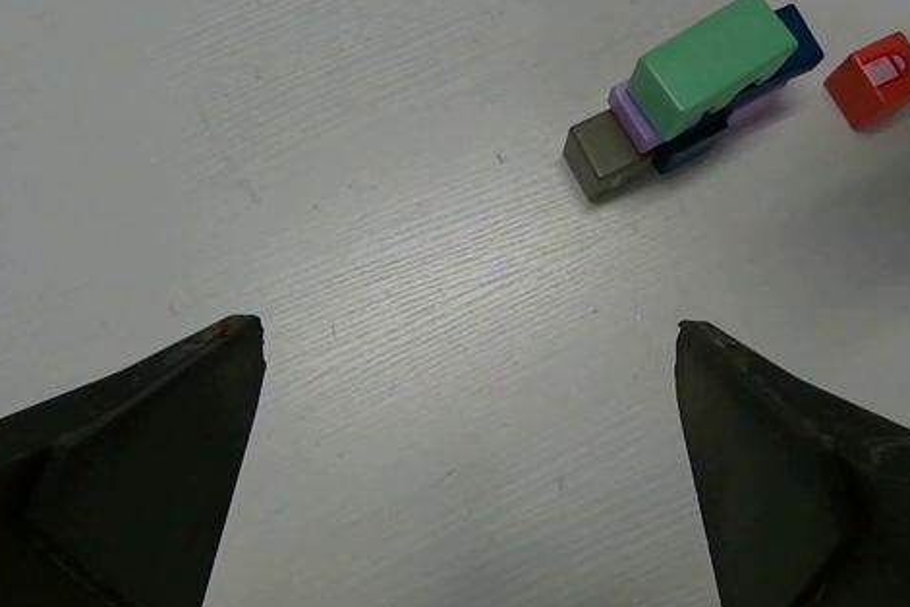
How long is the green block located at [740, 45], measured along its longest visible side? Reply in plain English.
Answer: About 6.4 centimeters.
width of the green block located at [740, 45]? Reply in plain English.
Answer: About 3.3 centimeters across.
The red block located at [878, 80] or the green block located at [740, 45]: which one is nearer the camera? Reply in plain English.
Answer: Going with the green block.
